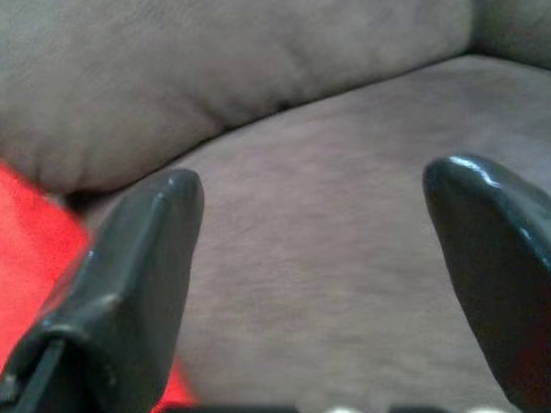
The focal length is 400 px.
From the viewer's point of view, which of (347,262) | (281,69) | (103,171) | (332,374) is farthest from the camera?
(281,69)

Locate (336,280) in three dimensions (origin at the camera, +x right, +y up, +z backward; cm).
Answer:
(3.2, -4.0, -21.9)

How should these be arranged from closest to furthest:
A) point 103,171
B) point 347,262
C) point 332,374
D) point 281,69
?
point 332,374 < point 347,262 < point 103,171 < point 281,69

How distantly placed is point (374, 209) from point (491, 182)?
0.178 metres

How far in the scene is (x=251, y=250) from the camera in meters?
0.237

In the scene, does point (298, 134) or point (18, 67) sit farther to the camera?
point (298, 134)

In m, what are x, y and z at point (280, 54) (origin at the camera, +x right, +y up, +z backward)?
(0.004, 0.126, -0.331)

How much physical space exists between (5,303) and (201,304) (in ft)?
0.299

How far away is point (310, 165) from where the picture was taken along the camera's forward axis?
28.8 centimetres

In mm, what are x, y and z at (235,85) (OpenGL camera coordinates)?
(-32, 95, -313)

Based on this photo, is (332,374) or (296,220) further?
(296,220)

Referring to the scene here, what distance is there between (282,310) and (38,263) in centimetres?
13.0

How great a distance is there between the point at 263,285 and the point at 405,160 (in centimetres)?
14.4

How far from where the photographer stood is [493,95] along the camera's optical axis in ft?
1.239

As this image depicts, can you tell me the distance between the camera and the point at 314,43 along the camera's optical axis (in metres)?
0.348

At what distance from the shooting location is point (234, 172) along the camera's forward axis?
0.287 metres

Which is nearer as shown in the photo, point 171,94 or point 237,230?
point 237,230

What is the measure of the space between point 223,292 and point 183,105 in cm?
14.7

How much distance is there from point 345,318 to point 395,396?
0.041 meters

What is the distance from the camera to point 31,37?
24.8 cm

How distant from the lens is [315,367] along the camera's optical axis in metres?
0.188

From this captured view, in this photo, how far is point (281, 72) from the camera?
0.334 meters

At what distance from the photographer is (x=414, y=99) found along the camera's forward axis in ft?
1.198
